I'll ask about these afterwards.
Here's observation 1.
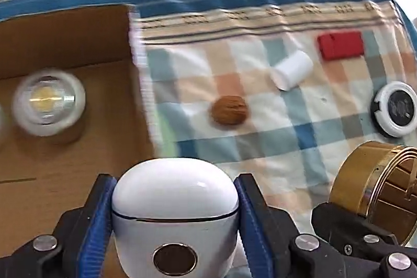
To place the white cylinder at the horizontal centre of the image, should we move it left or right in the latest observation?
Left.

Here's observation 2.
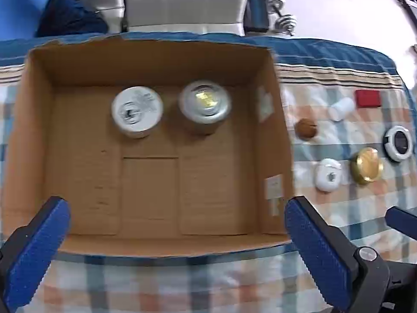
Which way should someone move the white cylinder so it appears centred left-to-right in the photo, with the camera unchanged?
Right.

